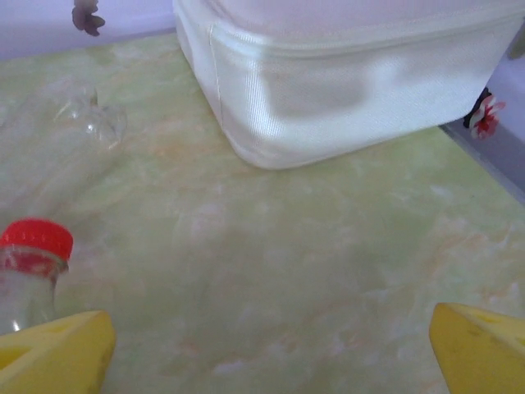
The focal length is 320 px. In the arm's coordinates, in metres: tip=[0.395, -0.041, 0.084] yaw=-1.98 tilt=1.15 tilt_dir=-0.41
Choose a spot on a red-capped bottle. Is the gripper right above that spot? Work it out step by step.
Red-capped bottle: at (33, 246)
Where the gripper would land: (273, 379)
Error right in the picture ≈ -0.110 m
Error up in the picture ≈ 0.047 m
Picture right, in the arm's axes = (cos(yaw), sin(yaw)) = (cos(-1.98), sin(-1.98)) = (-0.398, -0.917)
Picture up, in the arm's axes = (-sin(yaw), cos(yaw)) = (0.917, -0.398)
Move = error right · picture right + error up · picture up = -0.110 · (-0.398, -0.917) + 0.047 · (0.917, -0.398) = (0.087, 0.082) m
Target = tip + move = (0.395, -0.041) + (0.087, 0.082) = (0.482, 0.041) m
Distance to move = √(0.087² + 0.082²) = 0.120 m
Lined up (within 0.02 m)? 0.120 ≥ 0.02, so no
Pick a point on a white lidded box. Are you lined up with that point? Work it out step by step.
White lidded box: at (344, 74)
Where the gripper would land: (273, 379)
Error right in the picture ≈ 0.047 m
Error up in the picture ≈ 0.139 m
Picture right, in the arm's axes = (cos(yaw), sin(yaw)) = (cos(-1.98), sin(-1.98)) = (-0.398, -0.917)
Picture up, in the arm's axes = (-sin(yaw), cos(yaw)) = (0.917, -0.398)
Move = error right · picture right + error up · picture up = 0.047 · (-0.398, -0.917) + 0.139 · (0.917, -0.398) = (0.109, -0.098) m
Target = tip + move = (0.395, -0.041) + (0.109, -0.098) = (0.504, -0.139) m
Distance to move = √(0.109² + (-0.098)²) = 0.147 m
Lined up (within 0.02 m)? 0.147 ≥ 0.02, so no
